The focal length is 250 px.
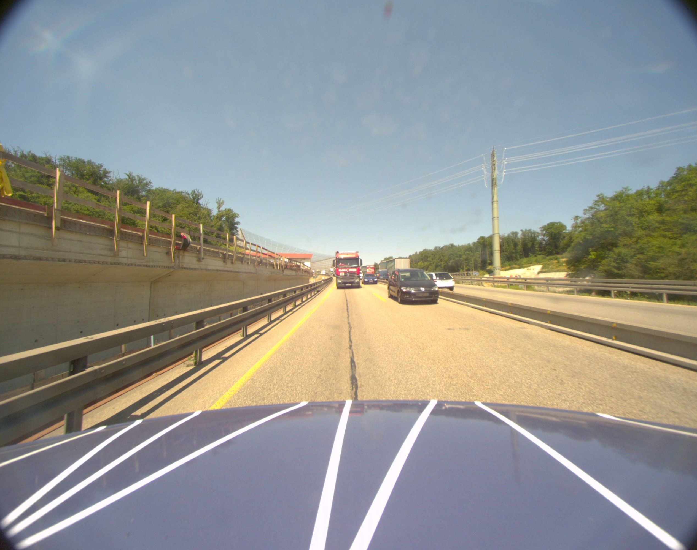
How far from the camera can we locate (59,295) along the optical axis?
7240 mm

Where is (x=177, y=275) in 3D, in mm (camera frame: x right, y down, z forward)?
(-7587, 49, 11124)

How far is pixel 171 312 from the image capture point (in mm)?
11873

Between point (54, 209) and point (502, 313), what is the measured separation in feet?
41.0

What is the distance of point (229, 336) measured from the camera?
498 cm

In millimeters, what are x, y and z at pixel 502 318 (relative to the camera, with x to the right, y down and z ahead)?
(4839, 1355, 7878)

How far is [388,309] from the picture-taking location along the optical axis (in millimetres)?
11013

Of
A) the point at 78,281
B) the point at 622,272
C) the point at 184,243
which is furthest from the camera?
the point at 622,272

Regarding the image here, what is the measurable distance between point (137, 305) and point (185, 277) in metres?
2.36

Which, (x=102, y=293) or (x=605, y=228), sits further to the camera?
(x=605, y=228)

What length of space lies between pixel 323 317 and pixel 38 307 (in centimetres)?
793

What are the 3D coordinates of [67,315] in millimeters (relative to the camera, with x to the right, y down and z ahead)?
(-8355, 1188, 7463)

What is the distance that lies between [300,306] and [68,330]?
8.21 m

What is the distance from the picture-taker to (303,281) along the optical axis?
2363 inches

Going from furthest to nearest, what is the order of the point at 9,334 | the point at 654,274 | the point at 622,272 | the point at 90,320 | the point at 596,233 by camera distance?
the point at 596,233 → the point at 622,272 → the point at 654,274 → the point at 90,320 → the point at 9,334

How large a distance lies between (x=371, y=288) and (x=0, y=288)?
73.9ft

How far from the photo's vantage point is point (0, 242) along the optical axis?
5259 mm

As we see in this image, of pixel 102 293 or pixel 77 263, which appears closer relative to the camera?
pixel 77 263

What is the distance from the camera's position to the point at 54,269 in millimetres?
6255

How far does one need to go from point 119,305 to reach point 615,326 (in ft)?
51.8

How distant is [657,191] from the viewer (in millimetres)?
60797

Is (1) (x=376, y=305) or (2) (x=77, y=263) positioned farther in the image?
(1) (x=376, y=305)

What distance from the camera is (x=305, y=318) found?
31.3 feet
